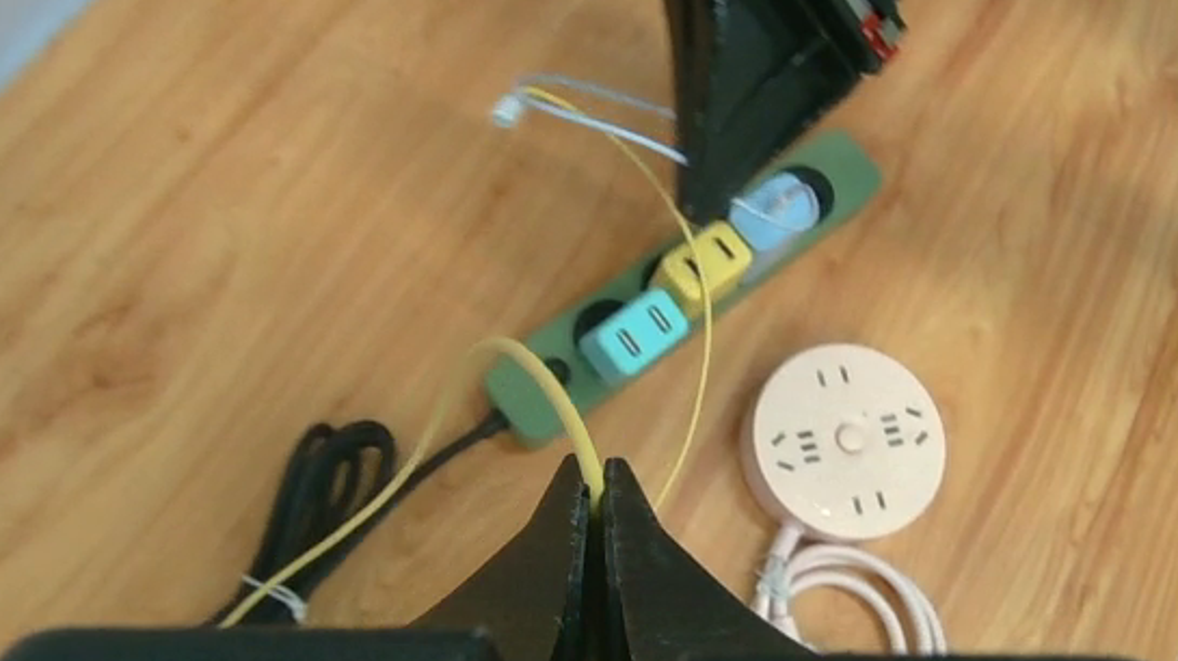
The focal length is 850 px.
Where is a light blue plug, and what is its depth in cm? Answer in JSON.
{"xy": [643, 327], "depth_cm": 37.6}
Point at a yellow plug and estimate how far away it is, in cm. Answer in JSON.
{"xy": [725, 255], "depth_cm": 39.4}
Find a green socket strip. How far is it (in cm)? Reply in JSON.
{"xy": [831, 152], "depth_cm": 46.6}
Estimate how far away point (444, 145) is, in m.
0.476
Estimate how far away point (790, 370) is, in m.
0.429
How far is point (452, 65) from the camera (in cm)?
49.1
